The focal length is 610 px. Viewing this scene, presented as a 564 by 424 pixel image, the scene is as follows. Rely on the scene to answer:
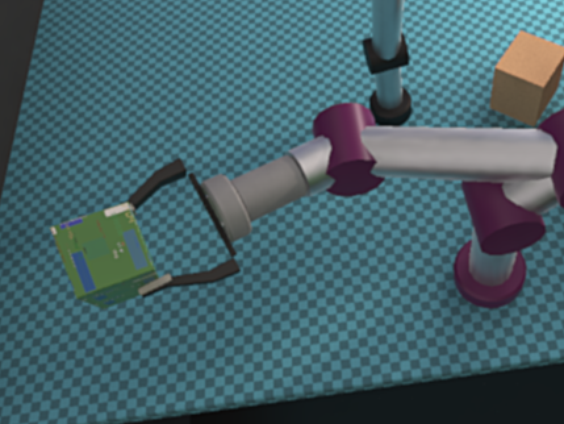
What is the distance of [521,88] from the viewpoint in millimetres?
894

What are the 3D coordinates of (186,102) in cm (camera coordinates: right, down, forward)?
(-16.5, -19.4, 112.2)

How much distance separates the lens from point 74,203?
1.059 metres

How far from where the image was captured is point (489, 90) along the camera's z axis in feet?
3.274

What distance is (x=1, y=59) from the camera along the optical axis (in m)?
1.160

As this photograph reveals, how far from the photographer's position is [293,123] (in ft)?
3.443

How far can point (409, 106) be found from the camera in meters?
0.977

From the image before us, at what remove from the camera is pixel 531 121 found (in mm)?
936

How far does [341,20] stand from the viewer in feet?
3.767

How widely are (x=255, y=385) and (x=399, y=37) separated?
20.34 inches

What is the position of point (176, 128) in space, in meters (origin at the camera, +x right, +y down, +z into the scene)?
(-0.177, -0.144, 1.096)

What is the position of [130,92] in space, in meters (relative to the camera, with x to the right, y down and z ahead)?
(-0.266, -0.214, 1.160)

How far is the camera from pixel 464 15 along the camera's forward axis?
109.3 centimetres
